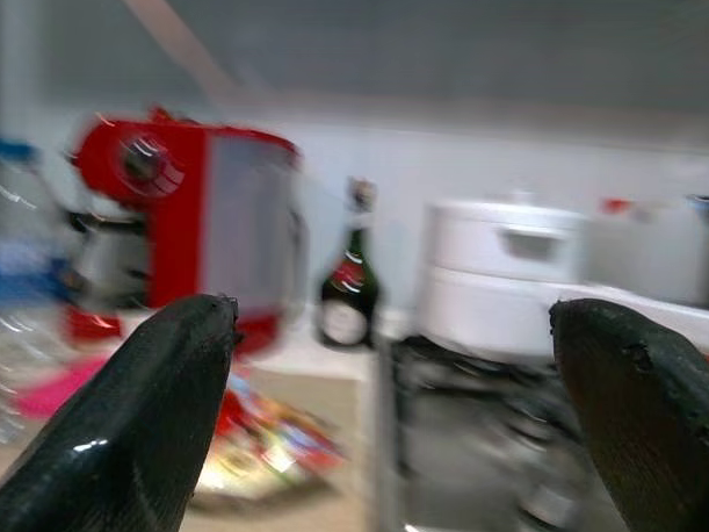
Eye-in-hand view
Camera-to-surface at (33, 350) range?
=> It's 33.2 cm away.
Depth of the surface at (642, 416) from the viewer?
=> Looks like 6.9 cm.
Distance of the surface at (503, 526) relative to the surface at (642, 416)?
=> Just about 24.3 cm.
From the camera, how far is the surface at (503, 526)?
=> Close to 27.1 cm.
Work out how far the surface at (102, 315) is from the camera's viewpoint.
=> Somewhere near 56.4 cm.
